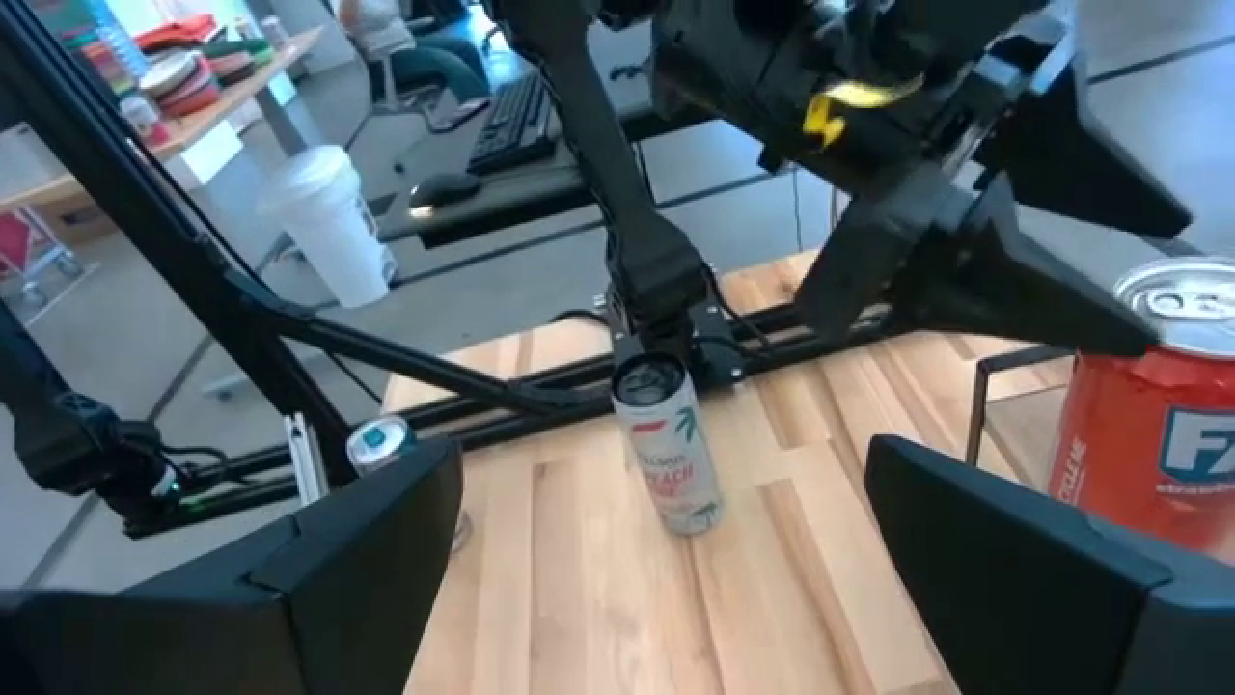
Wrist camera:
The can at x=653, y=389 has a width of 5.1 cm.
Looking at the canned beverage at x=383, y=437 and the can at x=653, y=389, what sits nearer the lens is the can.
